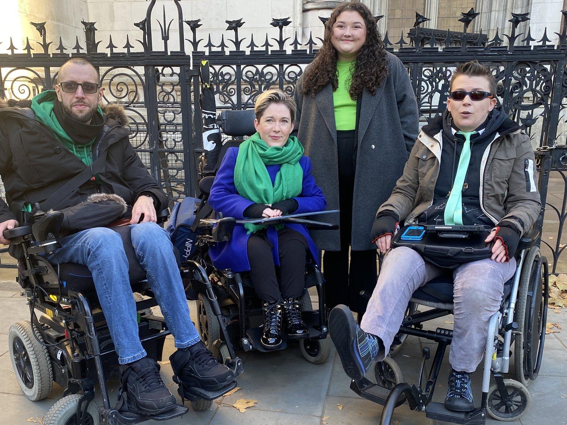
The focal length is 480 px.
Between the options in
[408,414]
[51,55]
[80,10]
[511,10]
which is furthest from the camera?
[511,10]

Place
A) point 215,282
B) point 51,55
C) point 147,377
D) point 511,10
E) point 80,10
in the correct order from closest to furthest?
point 147,377
point 215,282
point 51,55
point 80,10
point 511,10

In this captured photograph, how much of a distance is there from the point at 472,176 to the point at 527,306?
0.73 metres

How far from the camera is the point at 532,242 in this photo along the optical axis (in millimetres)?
2421

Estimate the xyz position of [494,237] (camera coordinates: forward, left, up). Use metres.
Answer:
(2.40, -1.03, -0.12)

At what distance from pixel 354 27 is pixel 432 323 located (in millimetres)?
2265

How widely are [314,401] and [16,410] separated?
165 centimetres

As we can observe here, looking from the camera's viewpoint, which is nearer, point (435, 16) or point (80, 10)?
point (80, 10)

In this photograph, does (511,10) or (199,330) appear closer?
(199,330)

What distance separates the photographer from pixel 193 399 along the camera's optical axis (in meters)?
2.36

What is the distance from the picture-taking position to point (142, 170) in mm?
2880

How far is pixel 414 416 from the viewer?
8.31 feet

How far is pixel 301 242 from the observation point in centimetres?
283

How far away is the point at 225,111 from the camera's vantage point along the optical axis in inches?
126

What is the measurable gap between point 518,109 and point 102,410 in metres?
3.78

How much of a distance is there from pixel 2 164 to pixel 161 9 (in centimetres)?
694

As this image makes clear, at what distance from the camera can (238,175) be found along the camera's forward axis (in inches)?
115

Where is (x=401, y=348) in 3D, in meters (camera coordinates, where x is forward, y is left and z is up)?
(3.28, -0.80, -0.92)

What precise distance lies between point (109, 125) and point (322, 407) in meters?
2.03

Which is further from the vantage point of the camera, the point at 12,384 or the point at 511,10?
the point at 511,10

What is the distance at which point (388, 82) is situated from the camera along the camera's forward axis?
304 cm

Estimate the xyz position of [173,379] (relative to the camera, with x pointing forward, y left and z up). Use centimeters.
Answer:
(236, 55, -84)

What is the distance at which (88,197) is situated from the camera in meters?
2.51
